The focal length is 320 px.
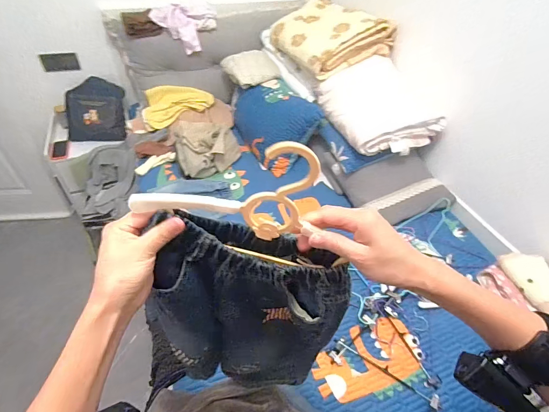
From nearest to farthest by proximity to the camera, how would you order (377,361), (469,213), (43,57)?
(377,361) → (469,213) → (43,57)

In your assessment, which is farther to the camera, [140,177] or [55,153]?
[55,153]

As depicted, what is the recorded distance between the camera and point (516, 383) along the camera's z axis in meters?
0.285

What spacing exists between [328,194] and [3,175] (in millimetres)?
1581

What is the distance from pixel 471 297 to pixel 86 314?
1.147ft

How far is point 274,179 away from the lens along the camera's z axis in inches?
58.51

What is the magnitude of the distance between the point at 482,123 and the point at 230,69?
106.5cm

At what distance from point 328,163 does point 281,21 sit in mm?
715

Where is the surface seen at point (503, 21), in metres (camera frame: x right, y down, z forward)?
(0.745, -0.599, 1.033)

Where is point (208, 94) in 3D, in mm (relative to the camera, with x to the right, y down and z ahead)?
(-339, -569, 1634)

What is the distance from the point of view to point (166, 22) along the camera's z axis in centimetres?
146.2

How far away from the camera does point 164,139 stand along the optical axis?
5.099 feet

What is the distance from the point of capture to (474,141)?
1.189 metres

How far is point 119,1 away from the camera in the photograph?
1658mm

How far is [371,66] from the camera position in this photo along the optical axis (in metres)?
1.328

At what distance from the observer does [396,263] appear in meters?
0.296

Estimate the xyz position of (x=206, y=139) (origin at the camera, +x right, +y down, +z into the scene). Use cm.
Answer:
(-29.0, -28.5, 136.4)

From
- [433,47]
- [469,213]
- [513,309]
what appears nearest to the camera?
[513,309]

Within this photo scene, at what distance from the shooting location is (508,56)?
3.424 ft

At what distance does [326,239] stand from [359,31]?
122.3 centimetres

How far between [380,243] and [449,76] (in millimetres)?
1280

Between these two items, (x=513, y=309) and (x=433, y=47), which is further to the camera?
(x=433, y=47)

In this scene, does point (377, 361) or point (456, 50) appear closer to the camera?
point (377, 361)
